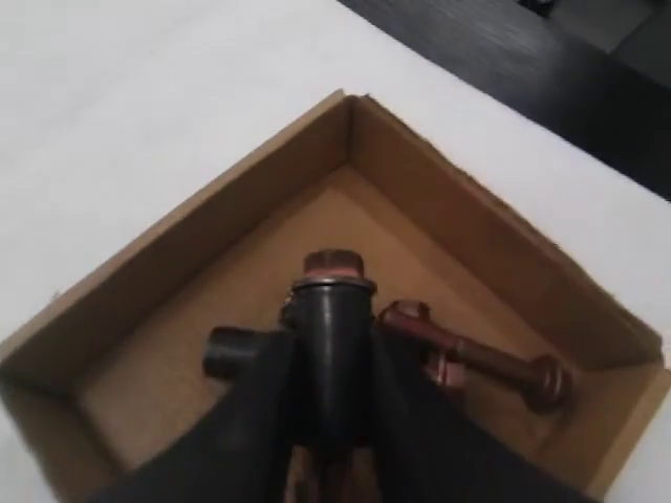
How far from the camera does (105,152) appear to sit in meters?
0.243

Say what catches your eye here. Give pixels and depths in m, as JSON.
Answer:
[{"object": "cardboard box", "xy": [199, 224], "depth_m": 0.196}]

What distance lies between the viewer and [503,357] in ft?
0.635

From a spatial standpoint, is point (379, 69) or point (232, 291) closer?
point (232, 291)

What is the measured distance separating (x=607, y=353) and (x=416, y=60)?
0.177 metres

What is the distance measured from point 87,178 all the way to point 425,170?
0.152 metres

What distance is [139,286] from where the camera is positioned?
0.190 meters

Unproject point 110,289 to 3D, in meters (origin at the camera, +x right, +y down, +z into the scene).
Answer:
(-0.078, 0.021, 0.178)

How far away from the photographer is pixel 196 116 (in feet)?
0.840

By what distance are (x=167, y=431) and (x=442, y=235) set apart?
0.445ft

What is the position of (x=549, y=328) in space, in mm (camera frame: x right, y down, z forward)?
(86, 40, 209)

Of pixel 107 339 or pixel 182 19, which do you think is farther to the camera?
pixel 182 19

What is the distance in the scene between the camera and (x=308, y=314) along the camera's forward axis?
12.1 cm

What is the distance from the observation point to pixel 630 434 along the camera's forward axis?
0.157 m

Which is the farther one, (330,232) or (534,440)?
(330,232)

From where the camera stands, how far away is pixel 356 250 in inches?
8.94

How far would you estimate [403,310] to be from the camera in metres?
0.193

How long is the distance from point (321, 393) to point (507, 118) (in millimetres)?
205
